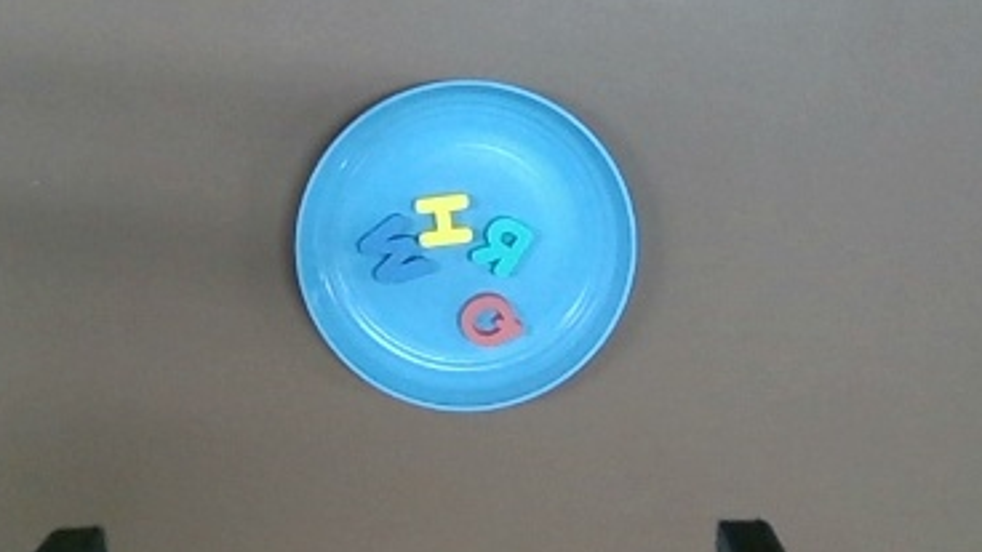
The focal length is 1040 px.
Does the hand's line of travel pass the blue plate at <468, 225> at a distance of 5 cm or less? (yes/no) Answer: yes
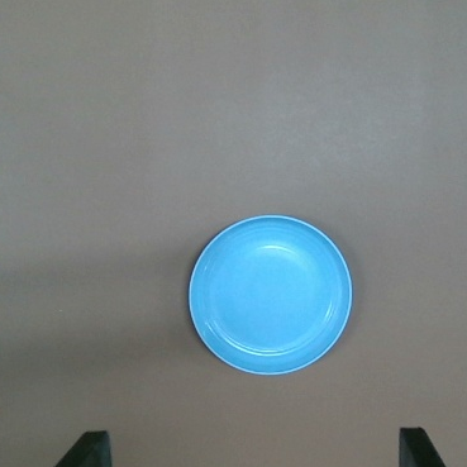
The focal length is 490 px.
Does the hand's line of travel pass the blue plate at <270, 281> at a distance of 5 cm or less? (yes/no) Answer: yes
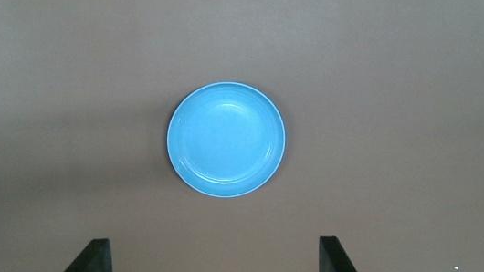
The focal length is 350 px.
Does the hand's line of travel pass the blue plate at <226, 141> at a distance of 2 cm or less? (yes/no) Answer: no
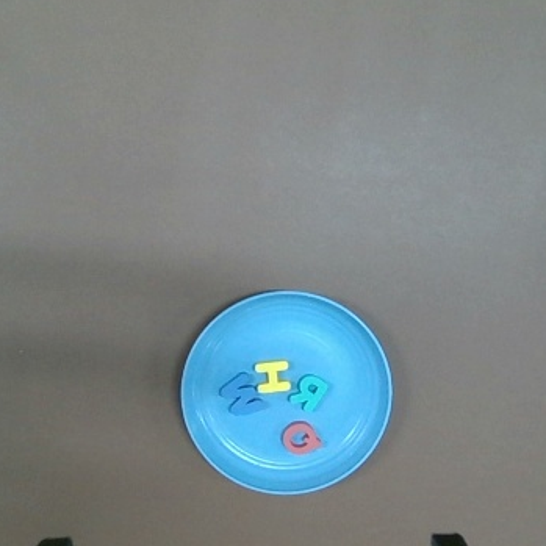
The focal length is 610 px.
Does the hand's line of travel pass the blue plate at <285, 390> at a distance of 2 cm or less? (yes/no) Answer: no
